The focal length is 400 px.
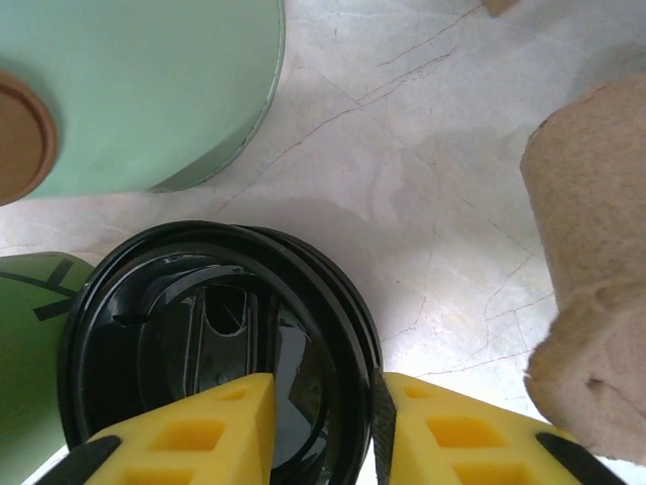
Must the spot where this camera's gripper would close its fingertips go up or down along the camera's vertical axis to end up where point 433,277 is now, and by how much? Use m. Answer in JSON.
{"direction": "up", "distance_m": 0.024}

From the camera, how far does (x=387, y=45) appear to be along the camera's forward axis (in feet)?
0.387

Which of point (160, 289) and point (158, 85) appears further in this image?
point (160, 289)

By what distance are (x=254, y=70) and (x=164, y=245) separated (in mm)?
56

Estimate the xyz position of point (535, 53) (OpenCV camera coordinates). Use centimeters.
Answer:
(5.9, -5.2, 10.7)

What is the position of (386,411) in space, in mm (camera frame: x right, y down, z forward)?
(13, 33, 78)

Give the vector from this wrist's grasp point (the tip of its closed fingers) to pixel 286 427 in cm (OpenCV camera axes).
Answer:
(-1.1, 2.1, 2.7)

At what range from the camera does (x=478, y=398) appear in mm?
129

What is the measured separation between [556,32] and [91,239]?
6.98 inches

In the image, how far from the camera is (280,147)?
13.3cm

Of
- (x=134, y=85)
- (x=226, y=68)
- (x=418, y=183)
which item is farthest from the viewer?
(x=418, y=183)

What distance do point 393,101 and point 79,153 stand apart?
0.281ft

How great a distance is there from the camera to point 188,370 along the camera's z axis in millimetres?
124

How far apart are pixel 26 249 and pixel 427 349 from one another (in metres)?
0.176

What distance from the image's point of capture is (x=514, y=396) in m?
0.125

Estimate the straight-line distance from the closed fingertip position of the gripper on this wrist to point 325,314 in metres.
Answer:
0.018

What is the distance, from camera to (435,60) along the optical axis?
0.377 ft

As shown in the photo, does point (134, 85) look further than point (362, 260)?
No

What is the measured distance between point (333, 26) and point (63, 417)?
0.455 feet

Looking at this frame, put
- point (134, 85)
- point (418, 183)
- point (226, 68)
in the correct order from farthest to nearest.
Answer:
1. point (418, 183)
2. point (226, 68)
3. point (134, 85)

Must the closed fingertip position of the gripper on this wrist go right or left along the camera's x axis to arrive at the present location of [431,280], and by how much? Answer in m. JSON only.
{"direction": "right", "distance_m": 0.035}

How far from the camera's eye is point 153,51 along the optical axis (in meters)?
0.076

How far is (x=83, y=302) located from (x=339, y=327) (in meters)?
0.072

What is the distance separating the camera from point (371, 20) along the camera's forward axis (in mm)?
118

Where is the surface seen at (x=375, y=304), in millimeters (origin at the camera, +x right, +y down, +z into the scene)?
(19, 20, 133)

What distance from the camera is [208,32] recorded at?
0.090 metres

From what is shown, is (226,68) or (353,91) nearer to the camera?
(226,68)
